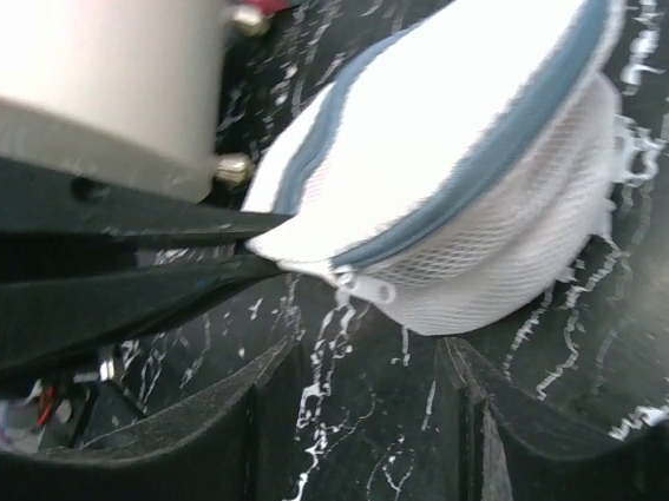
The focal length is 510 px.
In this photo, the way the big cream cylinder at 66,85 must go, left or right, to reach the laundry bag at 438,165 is right.
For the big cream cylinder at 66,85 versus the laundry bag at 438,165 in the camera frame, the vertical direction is up.
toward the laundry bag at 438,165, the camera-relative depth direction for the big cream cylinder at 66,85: closer
